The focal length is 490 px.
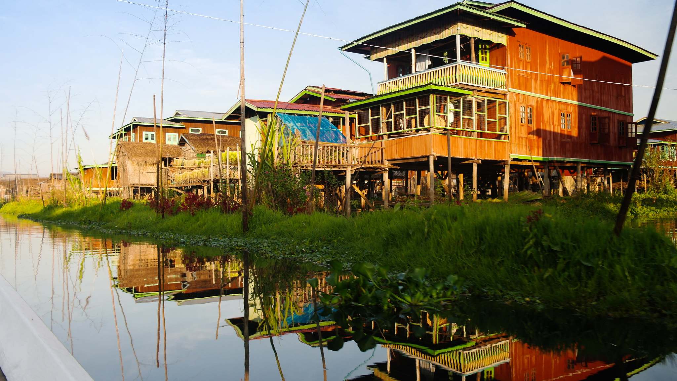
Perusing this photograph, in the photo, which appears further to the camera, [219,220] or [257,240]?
[219,220]

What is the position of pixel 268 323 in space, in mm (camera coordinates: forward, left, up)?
(5770, 827, -1586)

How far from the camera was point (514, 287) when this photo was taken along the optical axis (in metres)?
6.49

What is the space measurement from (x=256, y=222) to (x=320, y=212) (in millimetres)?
1902

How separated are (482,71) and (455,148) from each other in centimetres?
428

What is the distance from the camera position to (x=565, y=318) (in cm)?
560

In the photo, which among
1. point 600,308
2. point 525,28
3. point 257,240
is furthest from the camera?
point 525,28

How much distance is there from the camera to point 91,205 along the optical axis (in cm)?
2706

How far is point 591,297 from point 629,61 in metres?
31.4

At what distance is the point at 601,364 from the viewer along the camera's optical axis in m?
4.28

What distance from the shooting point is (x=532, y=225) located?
6.96 meters

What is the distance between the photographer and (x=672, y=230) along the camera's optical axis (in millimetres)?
15680

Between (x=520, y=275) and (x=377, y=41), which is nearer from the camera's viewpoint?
(x=520, y=275)

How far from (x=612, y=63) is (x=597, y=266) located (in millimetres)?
28144

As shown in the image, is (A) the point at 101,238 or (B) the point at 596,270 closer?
(B) the point at 596,270

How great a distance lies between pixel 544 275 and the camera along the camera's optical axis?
20.6ft

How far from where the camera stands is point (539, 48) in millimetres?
24828

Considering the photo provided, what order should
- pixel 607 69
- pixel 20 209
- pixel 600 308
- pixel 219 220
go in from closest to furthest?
pixel 600 308
pixel 219 220
pixel 607 69
pixel 20 209

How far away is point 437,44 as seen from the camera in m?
23.5

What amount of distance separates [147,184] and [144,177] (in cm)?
69

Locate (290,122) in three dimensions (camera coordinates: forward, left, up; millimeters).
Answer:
(24375, 2399, 3428)

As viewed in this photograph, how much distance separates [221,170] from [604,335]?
75.3 ft

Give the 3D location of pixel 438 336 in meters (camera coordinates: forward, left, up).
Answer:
(5.12, -1.05, -1.54)
